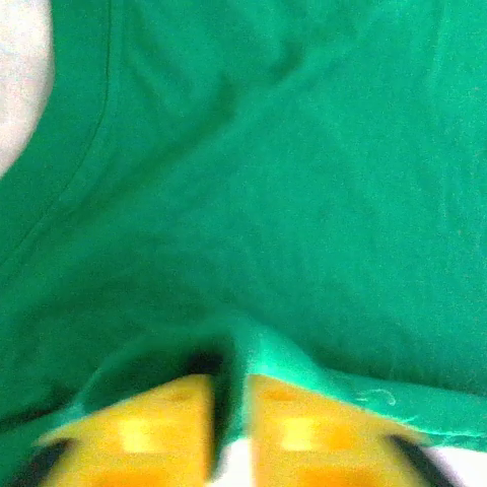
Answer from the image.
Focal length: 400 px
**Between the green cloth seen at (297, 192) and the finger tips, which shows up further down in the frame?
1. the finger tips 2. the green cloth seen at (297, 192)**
1.

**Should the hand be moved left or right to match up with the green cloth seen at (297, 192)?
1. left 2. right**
2.

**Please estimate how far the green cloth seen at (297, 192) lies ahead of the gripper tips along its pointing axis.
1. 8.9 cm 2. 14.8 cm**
2.

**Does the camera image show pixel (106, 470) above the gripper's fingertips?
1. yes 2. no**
2.

